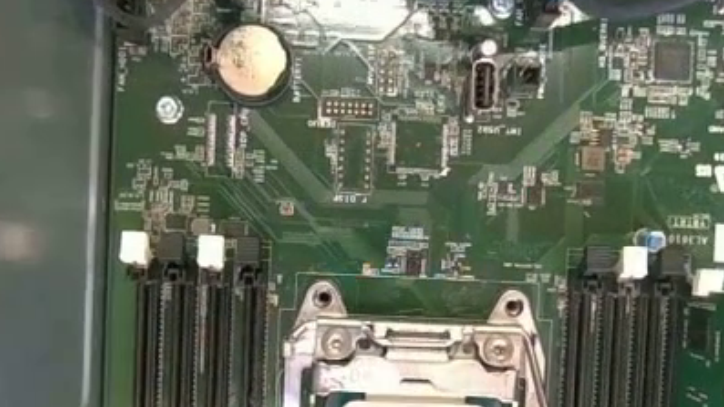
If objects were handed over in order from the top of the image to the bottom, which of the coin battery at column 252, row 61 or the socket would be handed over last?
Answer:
the socket
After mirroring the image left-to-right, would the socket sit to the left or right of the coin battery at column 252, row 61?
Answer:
left
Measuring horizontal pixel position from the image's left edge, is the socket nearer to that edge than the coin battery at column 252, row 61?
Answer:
no
